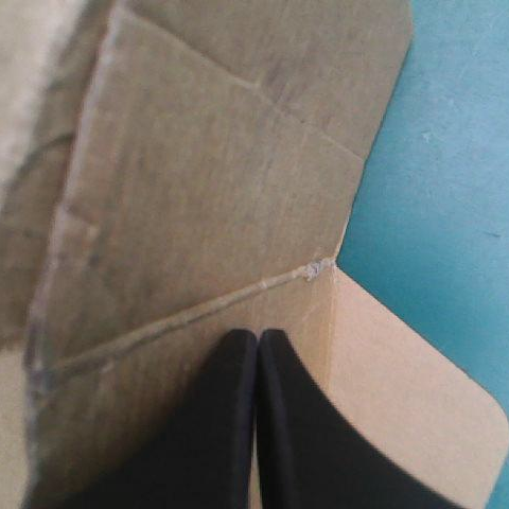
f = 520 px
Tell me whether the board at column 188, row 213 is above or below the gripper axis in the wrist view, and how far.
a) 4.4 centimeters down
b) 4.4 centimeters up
b)
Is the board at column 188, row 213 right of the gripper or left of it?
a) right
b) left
b)
